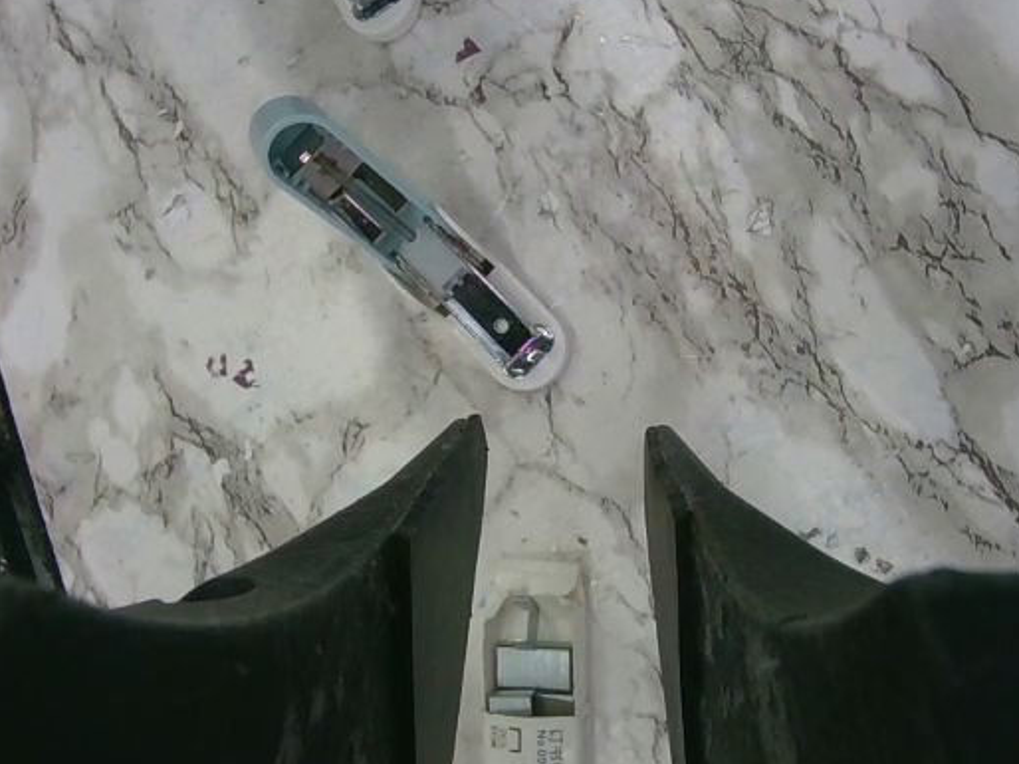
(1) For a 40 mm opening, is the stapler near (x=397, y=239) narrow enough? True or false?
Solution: true
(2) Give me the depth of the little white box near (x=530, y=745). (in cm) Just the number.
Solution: 22.6
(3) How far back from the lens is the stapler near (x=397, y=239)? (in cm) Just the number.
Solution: 24.1
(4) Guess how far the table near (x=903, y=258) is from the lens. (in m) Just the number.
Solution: 0.238
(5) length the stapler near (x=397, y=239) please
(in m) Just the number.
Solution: 0.114
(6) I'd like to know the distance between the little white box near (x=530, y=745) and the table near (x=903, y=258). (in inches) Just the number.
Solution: 7.2
